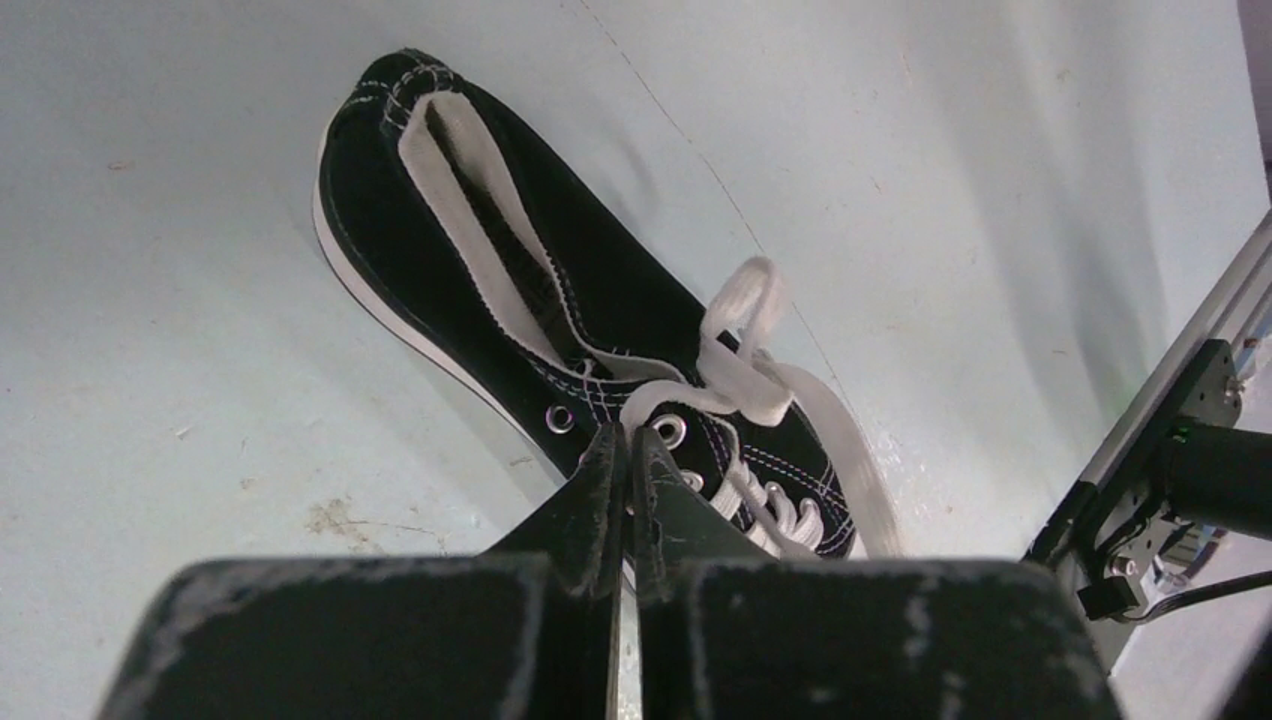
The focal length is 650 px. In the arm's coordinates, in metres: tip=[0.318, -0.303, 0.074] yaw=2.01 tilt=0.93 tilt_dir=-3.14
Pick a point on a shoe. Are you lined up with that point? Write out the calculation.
Shoe: pixel (479, 248)
Where the gripper would land if it went straight down: (576, 420)
Offset right in the image ≈ -0.030 m
Offset up in the image ≈ 0.044 m
Image right, in the arm's axes = (cos(yaw), sin(yaw)) = (cos(2.01), sin(2.01)) = (-0.425, 0.905)
Image up, in the arm's axes = (-sin(yaw), cos(yaw)) = (-0.905, -0.425)
Move = offset right · image right + offset up · image up = -0.030 · (-0.425, 0.905) + 0.044 · (-0.905, -0.425) = (-0.027, -0.046) m
Target = tip + move = (0.318, -0.303) + (-0.027, -0.046) = (0.291, -0.349) m
Length of the move = √((-0.027)² + (-0.046)²) = 0.053 m
Lined up (within 0.02 m)? 0.053 ≥ 0.02, so no
